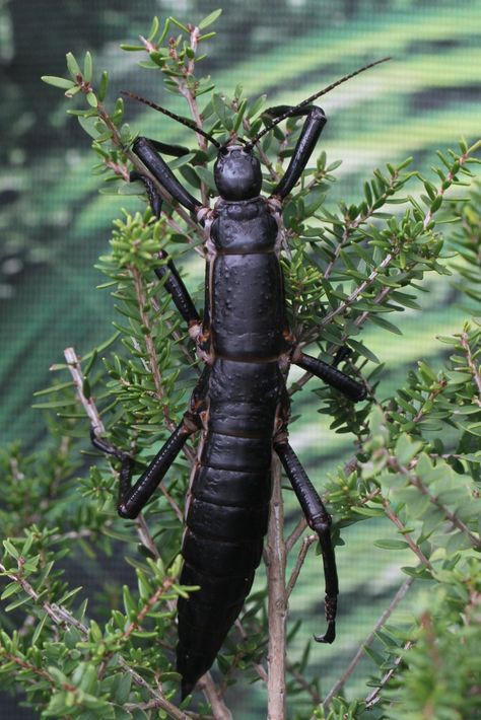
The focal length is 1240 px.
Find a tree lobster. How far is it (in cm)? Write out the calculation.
Location: (234, 388)
Edge pixels: (189, 693), (270, 110)
Size in pixels = √((270 − 189)² + (693 − 110)²) = 589 px
Actual size ≈ 13.3 cm
Distance from the camera = focal length × actual size ÷ size in pixels = 1240 × 13.3 ÷ 589 = 28.0 cm
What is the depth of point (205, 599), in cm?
27.9
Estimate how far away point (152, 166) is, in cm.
28.6
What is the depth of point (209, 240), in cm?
28.6
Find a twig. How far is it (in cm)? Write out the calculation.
Location: (367, 642)
Edge pixels: (324, 711), (411, 576)
Size in pixels = √((411 − 324)² + (711 − 576)²) = 161 px
Actual size ≈ 3.8 cm
Distance from the camera = focal length × actual size ÷ size in pixels = 1240 × 3.8 ÷ 161 = 29.3 cm
